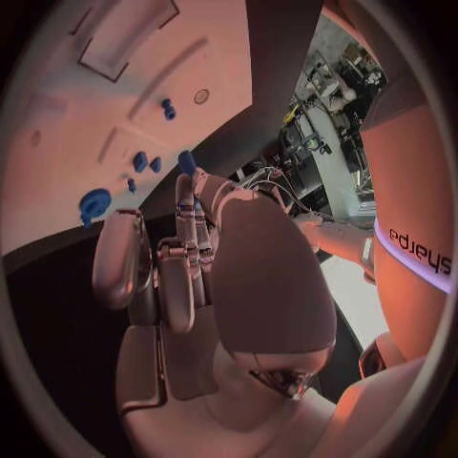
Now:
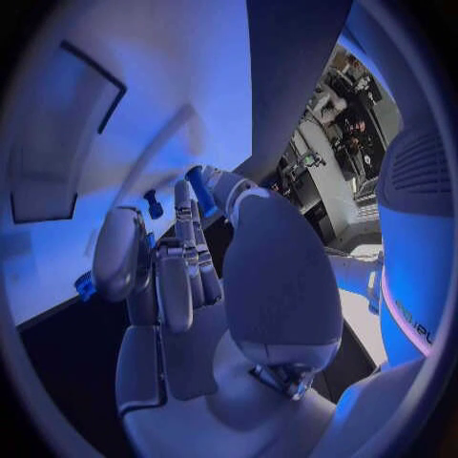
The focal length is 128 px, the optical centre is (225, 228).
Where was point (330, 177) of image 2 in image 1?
[334, 166]
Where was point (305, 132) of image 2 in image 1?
[312, 117]
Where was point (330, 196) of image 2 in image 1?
[333, 184]
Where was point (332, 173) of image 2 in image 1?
[336, 162]
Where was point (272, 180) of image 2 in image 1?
[274, 149]
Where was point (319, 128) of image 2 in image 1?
[326, 115]
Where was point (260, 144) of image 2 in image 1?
[260, 96]
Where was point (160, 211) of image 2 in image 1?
[175, 116]
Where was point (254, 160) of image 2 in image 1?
[255, 114]
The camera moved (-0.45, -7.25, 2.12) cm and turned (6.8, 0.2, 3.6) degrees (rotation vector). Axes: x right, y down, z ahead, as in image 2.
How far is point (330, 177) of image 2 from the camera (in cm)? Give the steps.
Match in image 1: (334, 166)
Lens distortion: too large to triangulate
Estimated depth ≈ 195.3 cm
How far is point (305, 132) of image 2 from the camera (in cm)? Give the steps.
Match in image 1: (312, 117)
Lens distortion: too large to triangulate
Estimated depth ≈ 190.0 cm
